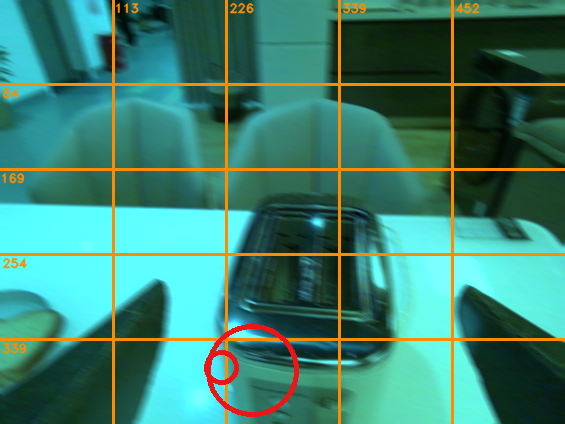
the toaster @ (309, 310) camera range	30.1 centimetres.
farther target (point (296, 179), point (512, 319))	Point (296, 179).
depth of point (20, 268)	64.2 centimetres.
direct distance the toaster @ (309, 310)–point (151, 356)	22.5 centimetres.
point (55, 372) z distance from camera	6.5 centimetres.
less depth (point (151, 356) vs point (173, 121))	Point (151, 356).
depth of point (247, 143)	86.3 centimetres.
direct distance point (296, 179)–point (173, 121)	36.4 centimetres.
